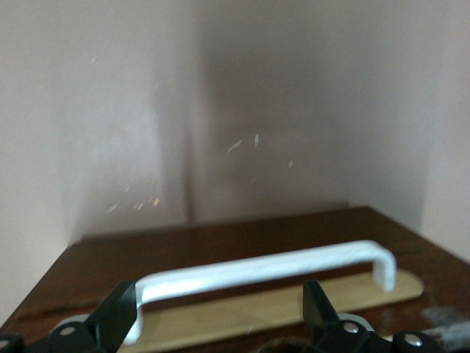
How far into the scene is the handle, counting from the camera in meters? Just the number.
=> 0.160
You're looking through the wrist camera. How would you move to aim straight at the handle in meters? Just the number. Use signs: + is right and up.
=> -0.026, 0.004
